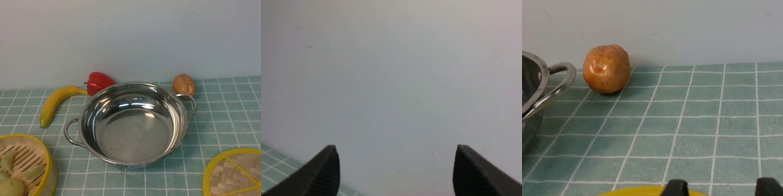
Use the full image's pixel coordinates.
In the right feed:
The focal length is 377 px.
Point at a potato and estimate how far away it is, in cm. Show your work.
Location: (607, 68)
Edge pixels: (582, 69), (630, 69)
Size in pixels = 630 - 582 = 48 px
True size: about 6.1 cm
Depth = focal length * true size / size in pixels = 377 * 6.1 / 48 = 47.9 cm
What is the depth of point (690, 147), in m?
0.393
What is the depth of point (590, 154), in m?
0.403
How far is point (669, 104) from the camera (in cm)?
47.6
